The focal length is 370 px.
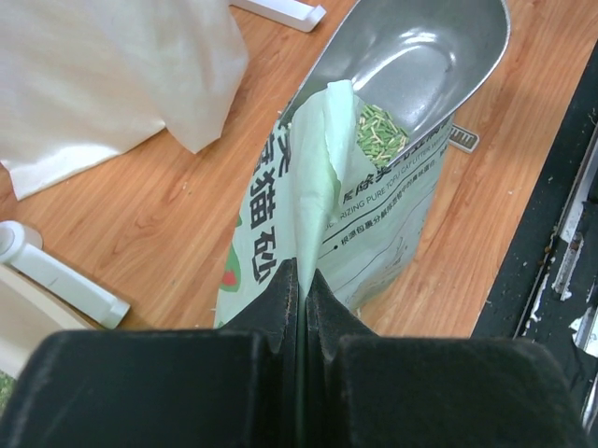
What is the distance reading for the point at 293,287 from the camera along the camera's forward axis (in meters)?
0.114

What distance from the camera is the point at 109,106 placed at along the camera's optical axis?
0.413 m

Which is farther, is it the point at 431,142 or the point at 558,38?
the point at 558,38

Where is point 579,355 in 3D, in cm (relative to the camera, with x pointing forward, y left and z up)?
(31.8, -24.2, -11.3)

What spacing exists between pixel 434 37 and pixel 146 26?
227 mm

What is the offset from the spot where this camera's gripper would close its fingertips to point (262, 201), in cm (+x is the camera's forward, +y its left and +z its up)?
(3.6, 2.1, 3.2)

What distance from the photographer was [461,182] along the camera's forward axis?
39.6cm

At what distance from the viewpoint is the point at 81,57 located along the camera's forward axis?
0.357m

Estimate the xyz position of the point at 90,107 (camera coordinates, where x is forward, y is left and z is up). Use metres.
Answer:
(0.408, 0.243, 0.135)

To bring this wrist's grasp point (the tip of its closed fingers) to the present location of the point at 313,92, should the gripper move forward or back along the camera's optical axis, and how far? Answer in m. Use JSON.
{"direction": "forward", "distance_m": 0.049}

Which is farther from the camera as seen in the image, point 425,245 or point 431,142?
point 425,245

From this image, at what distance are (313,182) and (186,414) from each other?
4.13 inches

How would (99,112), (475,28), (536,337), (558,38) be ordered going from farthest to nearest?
(558,38), (99,112), (536,337), (475,28)

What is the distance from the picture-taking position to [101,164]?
472mm

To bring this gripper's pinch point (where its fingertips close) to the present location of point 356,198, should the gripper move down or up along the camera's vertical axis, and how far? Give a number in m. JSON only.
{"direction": "up", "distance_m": 0.032}

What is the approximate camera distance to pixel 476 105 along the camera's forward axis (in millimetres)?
431

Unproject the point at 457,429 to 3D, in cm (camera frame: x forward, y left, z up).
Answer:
(2.9, -1.2, -1.6)

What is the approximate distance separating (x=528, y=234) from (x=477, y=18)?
26.5cm

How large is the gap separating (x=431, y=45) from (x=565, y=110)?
0.306 m

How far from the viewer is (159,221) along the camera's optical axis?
16.83 inches

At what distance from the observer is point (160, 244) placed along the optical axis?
41.5cm

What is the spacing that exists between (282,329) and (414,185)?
0.147 m

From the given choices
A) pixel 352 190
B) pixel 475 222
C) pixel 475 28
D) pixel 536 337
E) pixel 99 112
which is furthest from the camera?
pixel 99 112

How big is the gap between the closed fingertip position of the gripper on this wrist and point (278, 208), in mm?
35

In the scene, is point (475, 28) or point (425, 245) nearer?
point (475, 28)

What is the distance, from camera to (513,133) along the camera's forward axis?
0.410 meters

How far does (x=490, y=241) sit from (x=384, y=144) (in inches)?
9.28
